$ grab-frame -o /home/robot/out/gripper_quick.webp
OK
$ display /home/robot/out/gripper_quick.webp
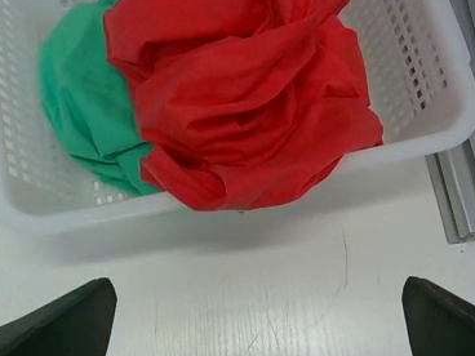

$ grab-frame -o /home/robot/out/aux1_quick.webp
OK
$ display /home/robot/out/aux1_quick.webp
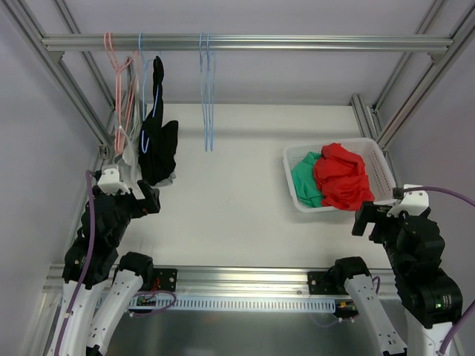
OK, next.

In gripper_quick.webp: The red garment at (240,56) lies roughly 0.21 metres from the fingertips.
